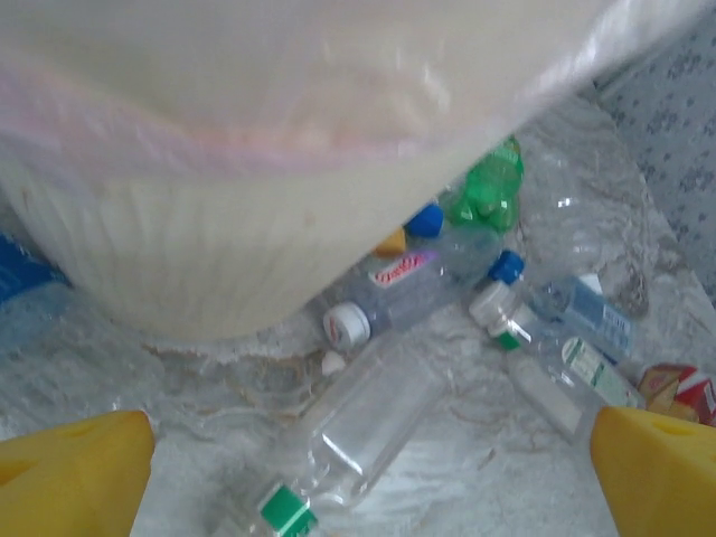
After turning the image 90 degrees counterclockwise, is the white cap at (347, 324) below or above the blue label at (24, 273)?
above

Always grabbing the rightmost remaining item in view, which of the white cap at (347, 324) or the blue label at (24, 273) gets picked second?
the blue label

